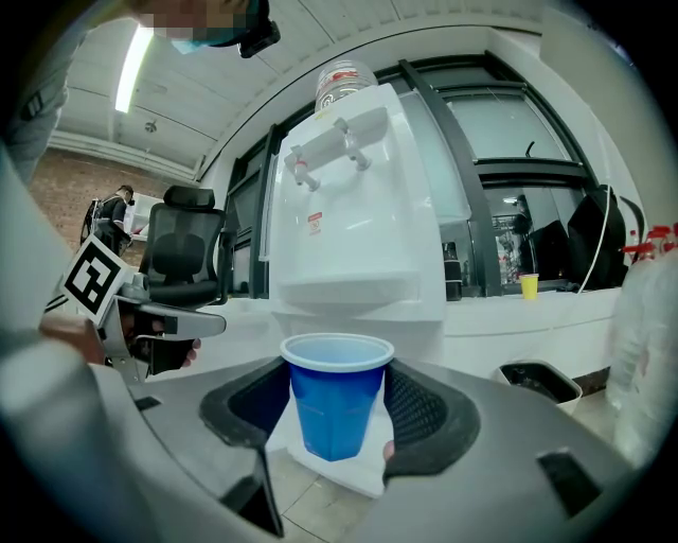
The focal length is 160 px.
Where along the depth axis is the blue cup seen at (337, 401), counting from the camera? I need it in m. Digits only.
0.081
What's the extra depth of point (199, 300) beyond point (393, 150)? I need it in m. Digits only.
0.256
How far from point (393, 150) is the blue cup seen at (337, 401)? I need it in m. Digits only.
0.301
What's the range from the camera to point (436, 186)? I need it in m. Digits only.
0.725
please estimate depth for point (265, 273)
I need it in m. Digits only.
1.396
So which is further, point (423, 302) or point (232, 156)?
point (232, 156)
